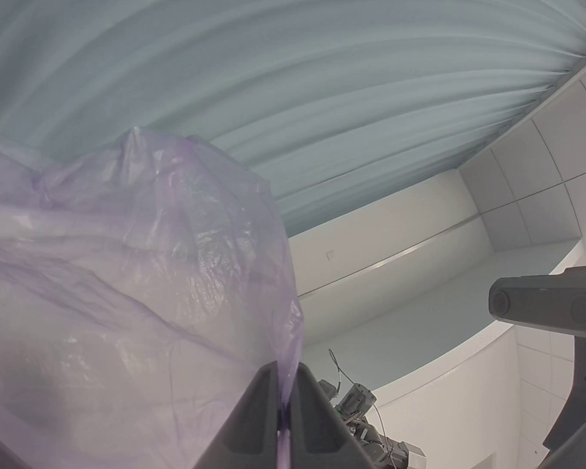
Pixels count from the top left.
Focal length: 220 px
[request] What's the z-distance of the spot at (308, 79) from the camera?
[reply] 0.49 m.
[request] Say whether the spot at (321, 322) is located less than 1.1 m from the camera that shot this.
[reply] No.
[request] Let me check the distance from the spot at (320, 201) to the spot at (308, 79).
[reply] 0.92 m.
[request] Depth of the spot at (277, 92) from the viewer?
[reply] 0.51 m.
